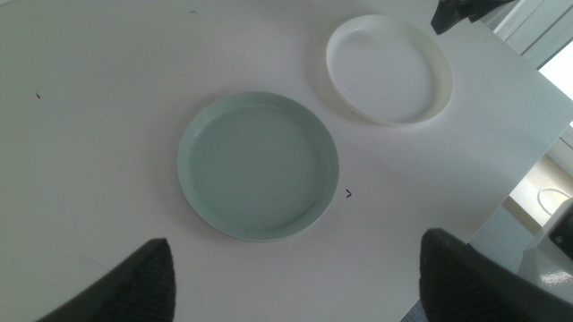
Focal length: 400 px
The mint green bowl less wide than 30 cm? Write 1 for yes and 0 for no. 1
